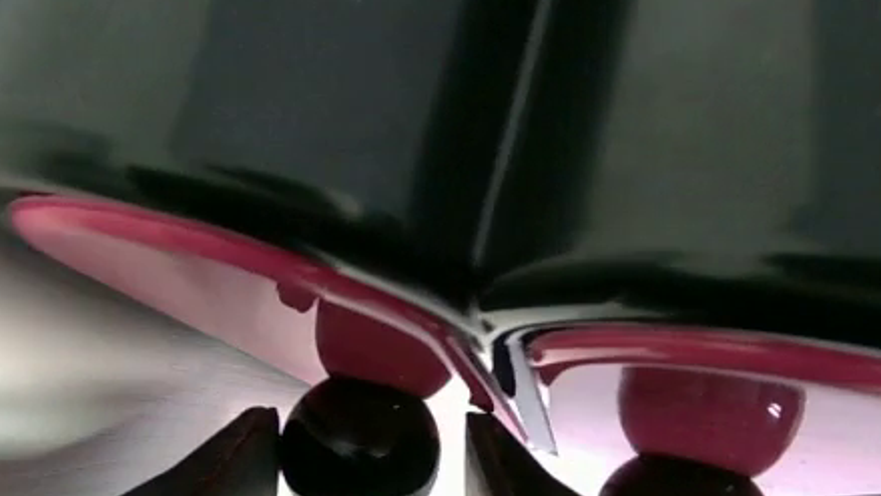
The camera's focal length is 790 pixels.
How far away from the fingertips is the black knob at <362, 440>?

~12 millimetres.

